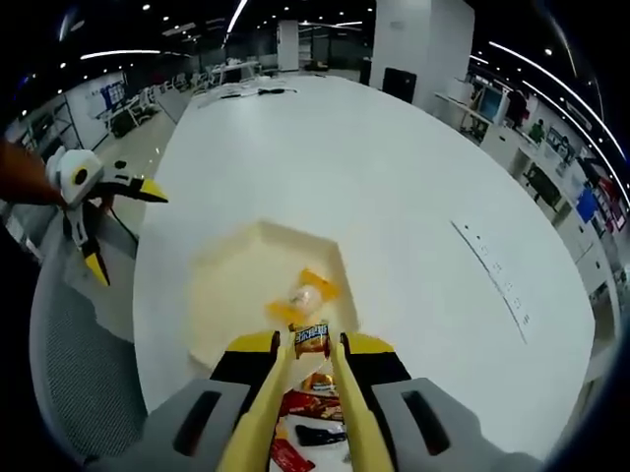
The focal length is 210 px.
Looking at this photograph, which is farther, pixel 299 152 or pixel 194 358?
pixel 299 152

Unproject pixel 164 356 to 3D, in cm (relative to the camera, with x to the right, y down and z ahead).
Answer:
(-19.1, 15.1, 19.1)

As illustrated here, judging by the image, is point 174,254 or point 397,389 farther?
point 174,254

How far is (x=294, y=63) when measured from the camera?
4304 mm

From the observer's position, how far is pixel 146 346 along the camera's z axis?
19.4 cm

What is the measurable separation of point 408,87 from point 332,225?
2654 millimetres

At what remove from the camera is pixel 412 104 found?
2029 millimetres

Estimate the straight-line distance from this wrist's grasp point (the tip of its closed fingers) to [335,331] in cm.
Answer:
10.6

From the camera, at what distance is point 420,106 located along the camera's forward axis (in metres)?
1.987

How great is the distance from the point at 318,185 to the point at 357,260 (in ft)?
0.568

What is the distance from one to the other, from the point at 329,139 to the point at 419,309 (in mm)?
467

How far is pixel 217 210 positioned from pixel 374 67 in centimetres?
332.2

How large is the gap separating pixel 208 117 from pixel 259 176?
585mm

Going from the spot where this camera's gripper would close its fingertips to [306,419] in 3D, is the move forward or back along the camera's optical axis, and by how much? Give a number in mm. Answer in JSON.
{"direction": "forward", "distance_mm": 34}

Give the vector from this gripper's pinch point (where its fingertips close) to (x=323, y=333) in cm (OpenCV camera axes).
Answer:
(-0.3, 0.4, -0.3)

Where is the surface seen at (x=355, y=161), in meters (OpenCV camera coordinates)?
(0.103, -0.183, 0.445)

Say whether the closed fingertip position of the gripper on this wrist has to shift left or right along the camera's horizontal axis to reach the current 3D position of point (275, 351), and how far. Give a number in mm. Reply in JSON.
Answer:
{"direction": "left", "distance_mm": 27}

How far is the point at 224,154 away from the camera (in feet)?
1.532

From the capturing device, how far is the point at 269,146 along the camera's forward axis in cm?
48.7

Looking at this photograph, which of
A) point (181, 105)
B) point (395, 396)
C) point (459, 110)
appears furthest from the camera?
point (459, 110)

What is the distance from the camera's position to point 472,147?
614 millimetres

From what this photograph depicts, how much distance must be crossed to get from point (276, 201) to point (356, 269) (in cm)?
18.4

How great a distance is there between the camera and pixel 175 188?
1.281 feet

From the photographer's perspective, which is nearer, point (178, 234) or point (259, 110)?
point (178, 234)

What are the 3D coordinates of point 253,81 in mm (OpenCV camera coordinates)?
(-395, -1104, 1079)

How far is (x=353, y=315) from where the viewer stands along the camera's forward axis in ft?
0.689

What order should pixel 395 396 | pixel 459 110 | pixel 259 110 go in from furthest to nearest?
pixel 459 110
pixel 259 110
pixel 395 396
